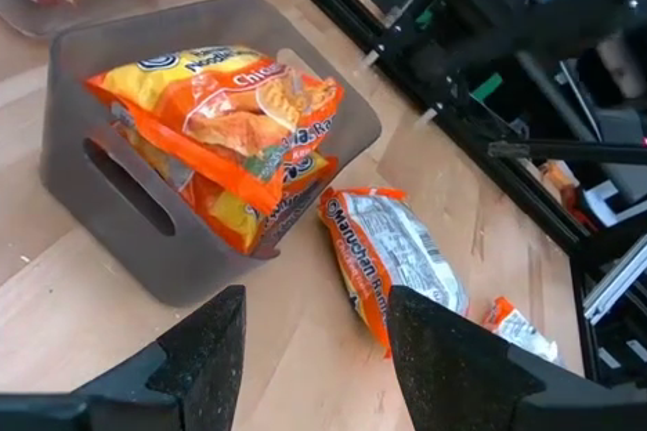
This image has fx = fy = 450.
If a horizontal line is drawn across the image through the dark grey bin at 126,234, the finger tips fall below it.
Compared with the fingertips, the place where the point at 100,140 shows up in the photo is higher.
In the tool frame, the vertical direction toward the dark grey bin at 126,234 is down.
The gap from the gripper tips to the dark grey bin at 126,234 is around 14.3 centimetres.
